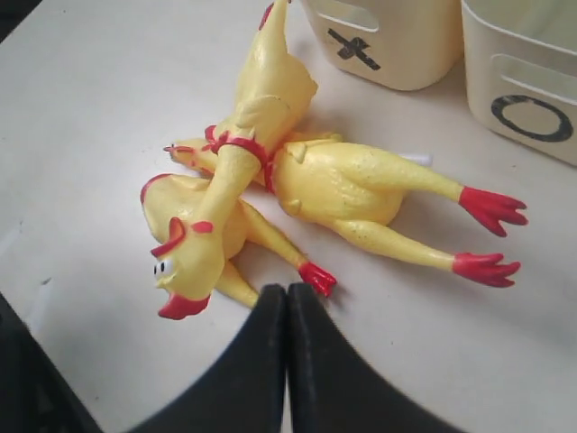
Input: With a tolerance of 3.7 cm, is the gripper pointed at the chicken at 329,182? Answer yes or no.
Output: No
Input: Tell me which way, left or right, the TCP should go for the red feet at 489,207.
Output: Right
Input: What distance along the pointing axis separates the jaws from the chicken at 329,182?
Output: 25.7 cm
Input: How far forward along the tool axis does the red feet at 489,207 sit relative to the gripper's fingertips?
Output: 17.8 cm
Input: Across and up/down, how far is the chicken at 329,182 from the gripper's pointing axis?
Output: Right by 4.0 cm, then down by 4.8 cm
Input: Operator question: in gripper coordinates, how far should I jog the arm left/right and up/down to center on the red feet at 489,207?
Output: Right by 14.0 cm, then down by 4.1 cm
